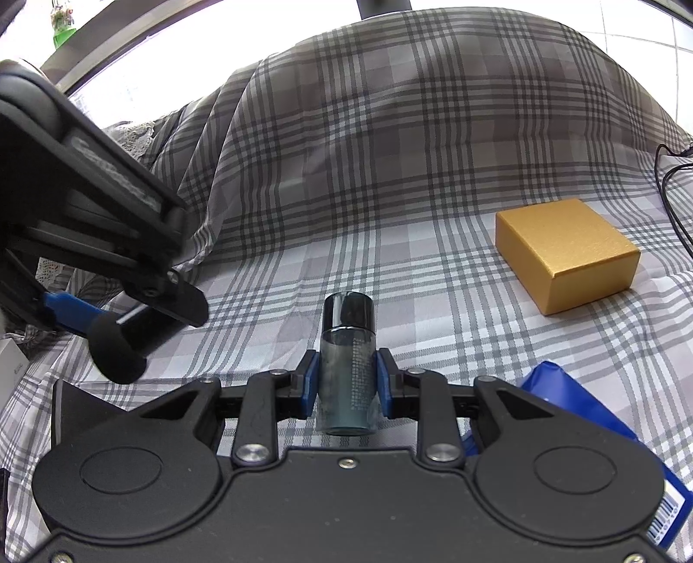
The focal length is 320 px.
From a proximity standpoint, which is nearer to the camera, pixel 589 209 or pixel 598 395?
pixel 598 395

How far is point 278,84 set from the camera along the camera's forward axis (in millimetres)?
275

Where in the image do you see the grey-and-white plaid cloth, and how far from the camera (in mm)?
(390,195), 309 mm

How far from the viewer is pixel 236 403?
0.274 feet

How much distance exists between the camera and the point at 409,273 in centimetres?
25.3

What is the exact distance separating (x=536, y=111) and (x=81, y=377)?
1.818 ft

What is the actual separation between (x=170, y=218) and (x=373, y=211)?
0.253 metres

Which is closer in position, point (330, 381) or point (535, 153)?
point (330, 381)

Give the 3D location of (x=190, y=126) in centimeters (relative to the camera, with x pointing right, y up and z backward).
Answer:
(-17.8, 17.4, -29.8)

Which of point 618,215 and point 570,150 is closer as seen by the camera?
point 618,215

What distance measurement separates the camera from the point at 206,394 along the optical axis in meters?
0.076

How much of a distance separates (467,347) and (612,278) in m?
0.118

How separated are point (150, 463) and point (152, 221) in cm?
5.7

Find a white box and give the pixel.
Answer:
(11, 368)

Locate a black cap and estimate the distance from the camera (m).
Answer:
[348,312], 0.140 m

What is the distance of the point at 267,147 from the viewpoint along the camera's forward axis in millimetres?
296

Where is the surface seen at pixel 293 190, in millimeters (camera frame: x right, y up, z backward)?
(-55, 91, -306)

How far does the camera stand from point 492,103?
264 millimetres

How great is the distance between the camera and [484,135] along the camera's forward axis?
278mm

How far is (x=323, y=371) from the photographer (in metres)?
0.127
